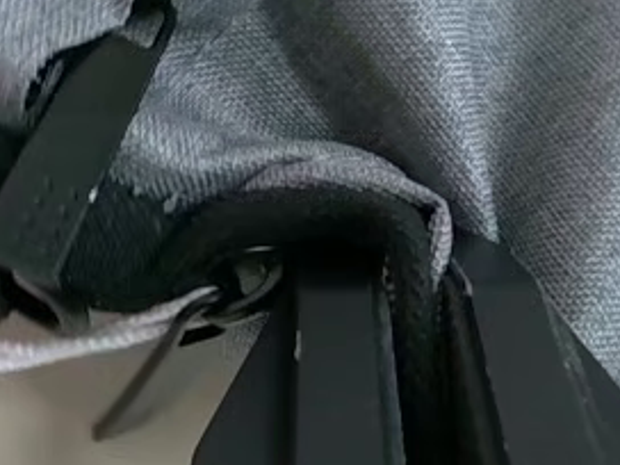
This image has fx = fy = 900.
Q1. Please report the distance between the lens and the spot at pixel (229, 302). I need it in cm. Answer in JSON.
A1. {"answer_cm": 8.9}

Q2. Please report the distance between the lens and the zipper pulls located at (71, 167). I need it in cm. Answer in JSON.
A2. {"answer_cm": 8.2}

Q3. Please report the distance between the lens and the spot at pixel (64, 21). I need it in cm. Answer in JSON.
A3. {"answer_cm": 8.7}

